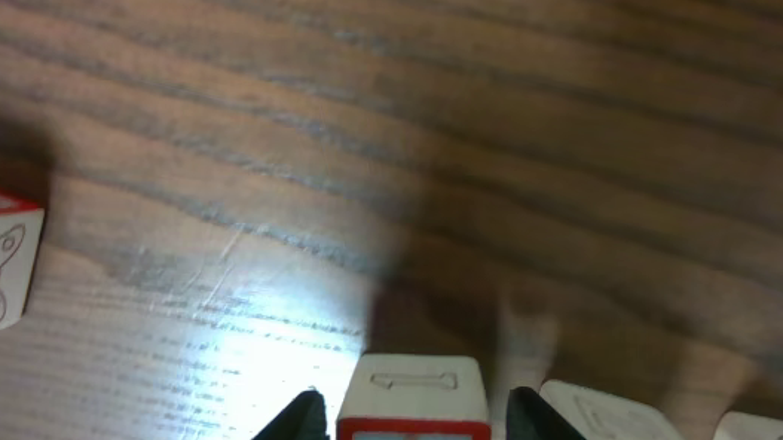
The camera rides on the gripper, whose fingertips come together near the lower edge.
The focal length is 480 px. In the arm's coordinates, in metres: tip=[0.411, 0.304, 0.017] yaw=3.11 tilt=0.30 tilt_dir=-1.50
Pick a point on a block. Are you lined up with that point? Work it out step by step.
Block: at (412, 425)
Going straight down, the gripper lands at: (409, 427)
Error right in the picture ≈ 0.001 m
Error up in the picture ≈ 0.005 m
Picture right, in the arm's axes = (cos(yaw), sin(yaw)) = (cos(3.11), sin(3.11)) = (-1.000, 0.032)
Picture up, in the arm's axes = (-sin(yaw), cos(yaw)) = (-0.032, -1.000)
Move = error right × picture right + error up × picture up = 0.001 × (-1.000, 0.032) + 0.005 × (-0.032, -1.000) = (-0.001, -0.005) m
Target = tip + move = (0.411, 0.304) + (-0.001, -0.005) = (0.410, 0.299) m
Distance to move = √((-0.001)² + (-0.005)²) = 0.005 m
Lined up (within 0.02 m)? 0.005 < 0.02, so yes
